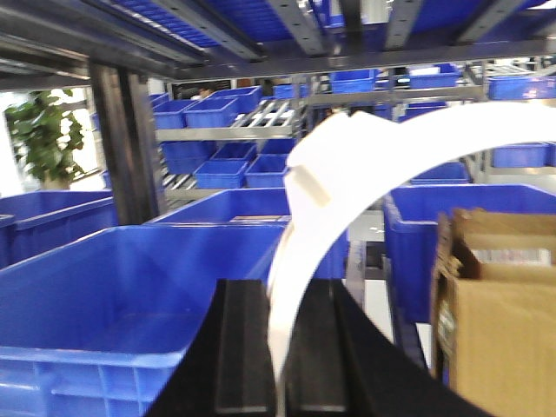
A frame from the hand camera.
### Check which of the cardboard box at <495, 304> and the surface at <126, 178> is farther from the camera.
surface at <126, 178>

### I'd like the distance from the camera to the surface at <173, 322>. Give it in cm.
66.9

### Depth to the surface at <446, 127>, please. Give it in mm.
100

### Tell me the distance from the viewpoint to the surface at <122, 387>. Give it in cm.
28.7

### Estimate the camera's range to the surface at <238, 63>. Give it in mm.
989

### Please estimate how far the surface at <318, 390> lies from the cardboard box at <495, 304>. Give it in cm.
29.9

